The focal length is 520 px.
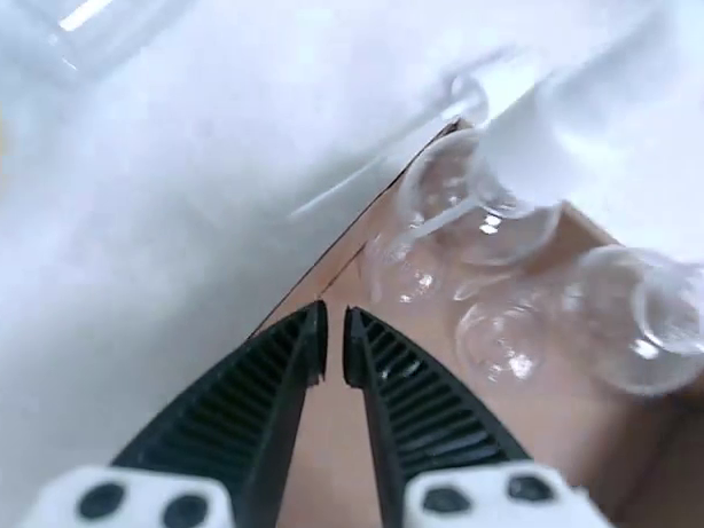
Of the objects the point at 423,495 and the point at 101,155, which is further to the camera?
the point at 101,155

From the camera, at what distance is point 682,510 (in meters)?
0.19

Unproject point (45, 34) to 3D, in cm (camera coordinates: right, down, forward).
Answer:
(-13.9, -10.4, 23.7)

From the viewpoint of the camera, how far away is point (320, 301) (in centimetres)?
14.0

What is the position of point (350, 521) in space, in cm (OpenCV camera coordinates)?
(-0.1, 10.0, 20.0)

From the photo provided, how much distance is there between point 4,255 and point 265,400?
169mm

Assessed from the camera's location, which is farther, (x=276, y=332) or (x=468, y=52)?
(x=468, y=52)

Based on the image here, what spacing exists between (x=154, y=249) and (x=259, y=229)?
44mm

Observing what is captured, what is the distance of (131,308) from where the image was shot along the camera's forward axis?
0.691 ft

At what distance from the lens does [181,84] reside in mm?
239

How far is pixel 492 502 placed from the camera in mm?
70

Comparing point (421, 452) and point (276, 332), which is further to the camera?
point (276, 332)

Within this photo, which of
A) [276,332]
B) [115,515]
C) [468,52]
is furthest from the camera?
[468,52]

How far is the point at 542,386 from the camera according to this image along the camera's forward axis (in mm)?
218

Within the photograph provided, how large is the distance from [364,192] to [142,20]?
13.1 centimetres

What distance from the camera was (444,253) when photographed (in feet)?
0.74

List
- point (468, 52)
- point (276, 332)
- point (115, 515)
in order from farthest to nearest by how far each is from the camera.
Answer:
1. point (468, 52)
2. point (276, 332)
3. point (115, 515)

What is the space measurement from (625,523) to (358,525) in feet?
0.35

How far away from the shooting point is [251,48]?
248 mm

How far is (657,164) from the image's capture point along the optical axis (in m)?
0.26

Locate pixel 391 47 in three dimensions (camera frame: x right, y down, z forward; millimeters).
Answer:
(20, -108, 258)

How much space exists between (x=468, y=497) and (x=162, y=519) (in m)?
0.04

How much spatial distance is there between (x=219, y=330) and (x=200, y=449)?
0.437 ft
